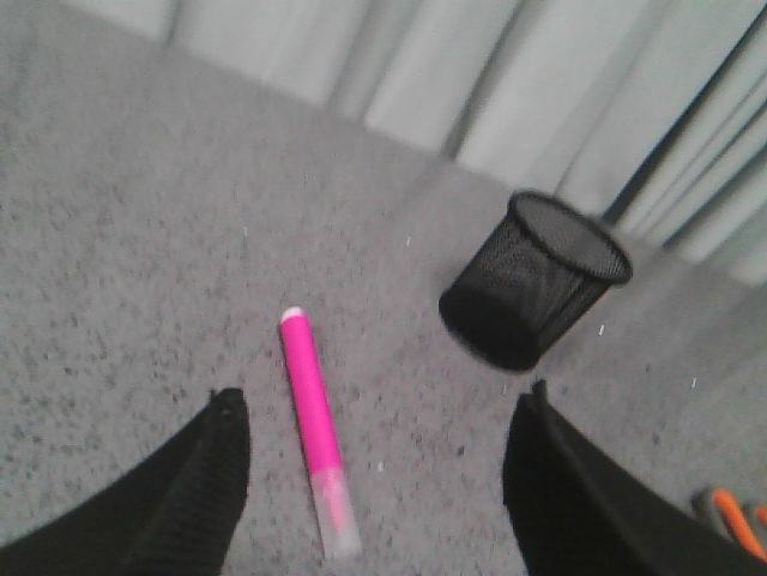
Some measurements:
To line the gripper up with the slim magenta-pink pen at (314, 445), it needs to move 3.0 cm left.
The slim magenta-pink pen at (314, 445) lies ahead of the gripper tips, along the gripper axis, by 13.0 cm.
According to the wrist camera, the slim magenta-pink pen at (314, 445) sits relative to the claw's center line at 10.2 cm down.
